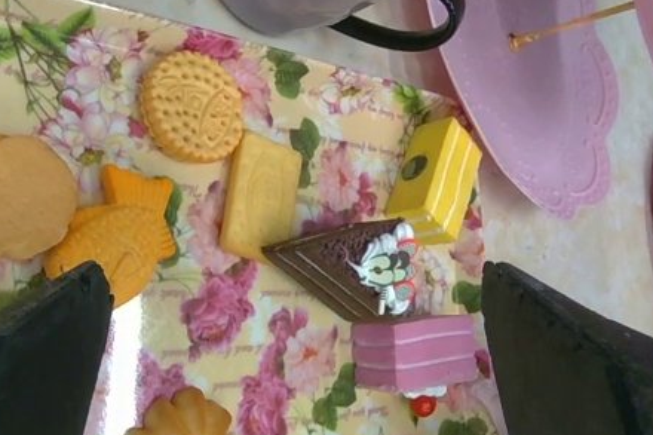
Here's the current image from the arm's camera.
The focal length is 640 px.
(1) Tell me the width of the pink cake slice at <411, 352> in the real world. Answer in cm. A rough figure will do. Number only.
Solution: 3
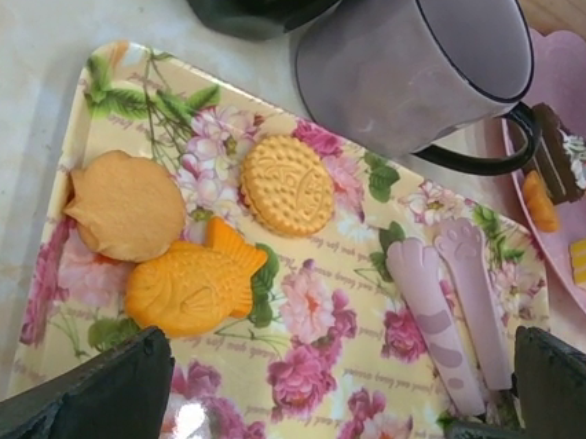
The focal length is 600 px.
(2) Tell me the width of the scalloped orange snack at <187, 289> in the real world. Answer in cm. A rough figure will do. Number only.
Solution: 3
